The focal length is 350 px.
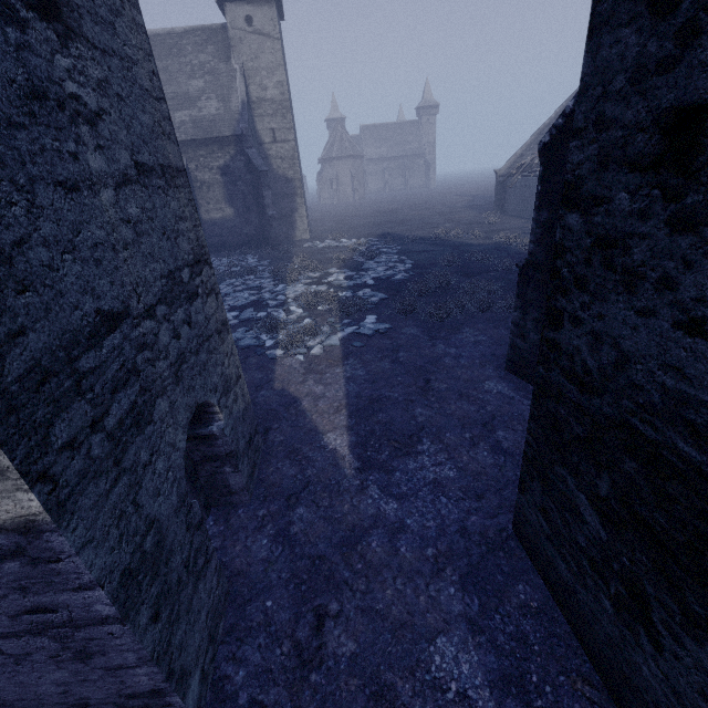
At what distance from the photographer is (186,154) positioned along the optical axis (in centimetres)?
2219

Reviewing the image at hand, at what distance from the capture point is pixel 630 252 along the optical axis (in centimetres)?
207

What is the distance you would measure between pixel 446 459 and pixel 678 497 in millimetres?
3470

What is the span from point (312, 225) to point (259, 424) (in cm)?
3211

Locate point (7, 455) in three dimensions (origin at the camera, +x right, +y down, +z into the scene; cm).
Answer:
(-154, 45, 158)

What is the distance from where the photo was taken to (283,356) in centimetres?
901

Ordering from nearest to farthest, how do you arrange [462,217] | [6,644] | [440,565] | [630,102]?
[630,102], [6,644], [440,565], [462,217]

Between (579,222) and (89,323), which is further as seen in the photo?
(579,222)

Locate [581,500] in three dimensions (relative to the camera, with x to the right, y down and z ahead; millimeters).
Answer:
(1811, 1168, 2820)

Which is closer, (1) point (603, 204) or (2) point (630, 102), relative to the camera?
(2) point (630, 102)

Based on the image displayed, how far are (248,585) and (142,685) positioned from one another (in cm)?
143

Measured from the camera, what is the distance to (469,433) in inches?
228

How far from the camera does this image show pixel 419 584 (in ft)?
12.3

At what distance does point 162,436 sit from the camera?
2.87m

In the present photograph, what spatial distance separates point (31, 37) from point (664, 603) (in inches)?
196

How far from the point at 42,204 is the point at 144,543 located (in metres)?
2.22

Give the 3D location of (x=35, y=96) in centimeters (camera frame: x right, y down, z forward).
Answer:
(-179, -145, 199)

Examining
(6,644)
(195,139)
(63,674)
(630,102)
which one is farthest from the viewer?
(195,139)

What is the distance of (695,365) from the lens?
69.7 inches

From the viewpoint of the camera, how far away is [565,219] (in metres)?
2.59

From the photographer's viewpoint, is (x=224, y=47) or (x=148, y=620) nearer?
(x=148, y=620)

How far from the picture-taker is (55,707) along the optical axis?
8.46 feet

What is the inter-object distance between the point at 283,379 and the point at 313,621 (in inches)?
197
